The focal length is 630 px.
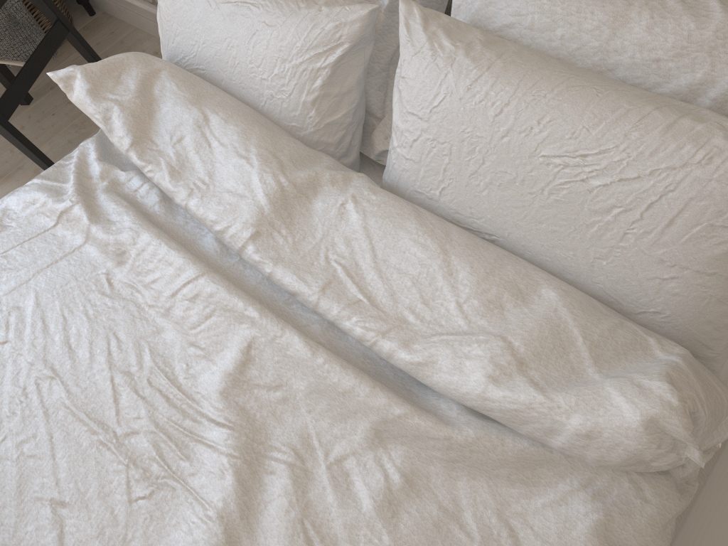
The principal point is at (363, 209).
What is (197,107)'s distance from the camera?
1.03 metres

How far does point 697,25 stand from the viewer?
0.70m

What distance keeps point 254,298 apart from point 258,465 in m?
0.23

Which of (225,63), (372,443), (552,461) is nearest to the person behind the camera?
(552,461)

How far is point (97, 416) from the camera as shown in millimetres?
844

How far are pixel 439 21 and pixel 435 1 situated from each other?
0.23 metres

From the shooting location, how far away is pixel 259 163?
3.07ft

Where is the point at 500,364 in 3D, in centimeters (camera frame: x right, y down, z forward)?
(15, 16, 67)

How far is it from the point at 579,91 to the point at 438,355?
34cm

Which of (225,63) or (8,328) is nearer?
(8,328)

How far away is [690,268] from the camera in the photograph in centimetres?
66

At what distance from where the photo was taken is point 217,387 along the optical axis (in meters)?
0.81

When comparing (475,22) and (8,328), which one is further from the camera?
(8,328)

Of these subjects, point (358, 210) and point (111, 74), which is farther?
point (111, 74)

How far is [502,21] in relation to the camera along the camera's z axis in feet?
2.71

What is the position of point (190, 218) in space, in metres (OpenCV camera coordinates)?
(-0.28, 0.01, 1.02)

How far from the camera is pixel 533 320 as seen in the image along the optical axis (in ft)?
2.27

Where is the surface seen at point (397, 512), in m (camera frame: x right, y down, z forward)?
(0.04, 0.33, 0.69)

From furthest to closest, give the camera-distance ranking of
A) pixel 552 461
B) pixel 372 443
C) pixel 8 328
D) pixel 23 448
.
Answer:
1. pixel 8 328
2. pixel 23 448
3. pixel 372 443
4. pixel 552 461

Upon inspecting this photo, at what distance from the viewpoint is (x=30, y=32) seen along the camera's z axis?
2.15 metres

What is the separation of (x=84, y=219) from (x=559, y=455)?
0.79 metres

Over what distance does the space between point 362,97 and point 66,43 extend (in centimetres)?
179

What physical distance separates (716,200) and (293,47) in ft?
2.03
